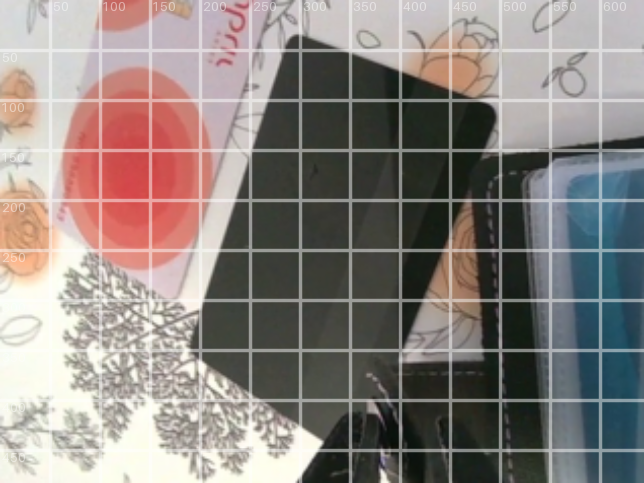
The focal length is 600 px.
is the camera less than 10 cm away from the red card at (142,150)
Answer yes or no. no
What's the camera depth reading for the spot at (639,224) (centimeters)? About 9.5 cm.
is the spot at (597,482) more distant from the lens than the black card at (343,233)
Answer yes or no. no
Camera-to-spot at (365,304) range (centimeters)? 13.5 cm from the camera.
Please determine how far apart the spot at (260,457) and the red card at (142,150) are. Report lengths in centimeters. Close to 8.6 cm.
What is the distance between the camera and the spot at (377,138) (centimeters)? Looks like 13.0 cm.
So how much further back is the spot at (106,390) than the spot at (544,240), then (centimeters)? 7.5 cm, approximately.
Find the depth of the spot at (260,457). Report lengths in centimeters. The depth is 15.3 cm.
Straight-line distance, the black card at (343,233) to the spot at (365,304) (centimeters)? ~1.7 cm
